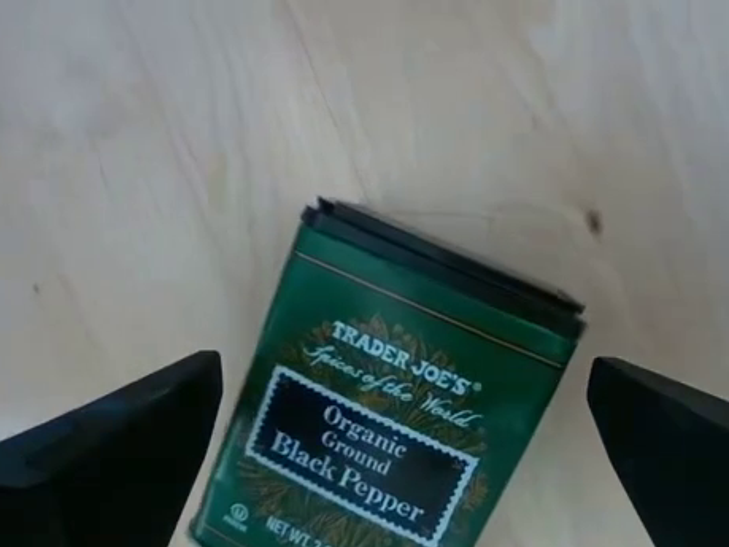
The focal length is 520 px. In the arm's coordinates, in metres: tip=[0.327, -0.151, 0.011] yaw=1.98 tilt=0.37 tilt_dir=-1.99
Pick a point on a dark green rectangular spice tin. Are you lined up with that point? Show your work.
Dark green rectangular spice tin: pixel (393, 422)
Going straight down, the gripper lands at: (406, 381)
Gap right in the picture ≈ 0.000 m
Gap up in the picture ≈ -0.004 m
Picture right, in the arm's axes = (cos(yaw), sin(yaw)) = (cos(1.98), sin(1.98)) = (-0.398, 0.917)
Picture up, in the arm's axes = (-sin(yaw), cos(yaw)) = (-0.917, -0.398)
Move = gap right × picture right + gap up × picture up = 0.000 × (-0.398, 0.917) + (-0.004) × (-0.917, -0.398) = (0.004, 0.002) m
Goal = tip + move = (0.327, -0.151) + (0.004, 0.002) = (0.331, -0.149) m
Length of the move = √(0.004² + 0.002²) = 0.004 m
Lined up (within 0.02 m)? 0.004 < 0.02, so yes
